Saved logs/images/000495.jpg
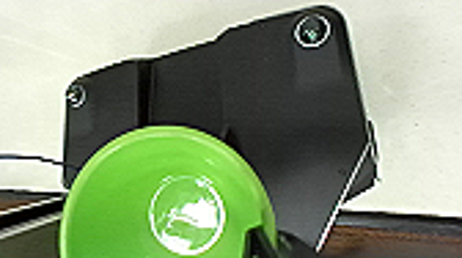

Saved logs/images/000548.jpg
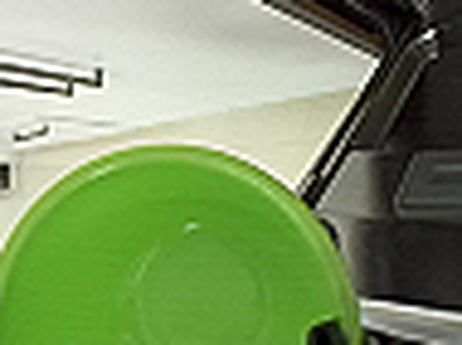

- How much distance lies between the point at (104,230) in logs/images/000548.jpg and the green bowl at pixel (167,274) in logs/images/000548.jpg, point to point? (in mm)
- 32 mm
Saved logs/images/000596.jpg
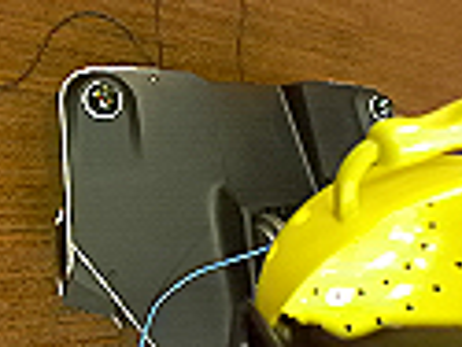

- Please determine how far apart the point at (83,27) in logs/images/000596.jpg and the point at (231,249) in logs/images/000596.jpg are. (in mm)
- 488 mm
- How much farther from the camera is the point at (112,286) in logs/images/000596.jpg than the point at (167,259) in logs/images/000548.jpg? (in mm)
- 208 mm
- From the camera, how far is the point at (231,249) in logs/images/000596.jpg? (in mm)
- 462 mm
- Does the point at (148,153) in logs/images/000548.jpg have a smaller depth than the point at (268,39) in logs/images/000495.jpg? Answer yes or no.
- yes
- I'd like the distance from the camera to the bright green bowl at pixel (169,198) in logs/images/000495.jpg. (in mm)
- 179 mm
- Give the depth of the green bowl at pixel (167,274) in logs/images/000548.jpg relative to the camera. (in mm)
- 194 mm
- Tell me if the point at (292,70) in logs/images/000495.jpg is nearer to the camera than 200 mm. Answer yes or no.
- no
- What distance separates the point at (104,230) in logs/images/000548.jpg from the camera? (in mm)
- 186 mm
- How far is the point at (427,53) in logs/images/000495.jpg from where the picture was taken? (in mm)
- 596 mm
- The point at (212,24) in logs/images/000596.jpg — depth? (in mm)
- 750 mm
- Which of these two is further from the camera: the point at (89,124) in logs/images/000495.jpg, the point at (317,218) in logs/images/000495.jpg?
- the point at (89,124) in logs/images/000495.jpg
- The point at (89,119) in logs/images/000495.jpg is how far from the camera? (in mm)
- 578 mm
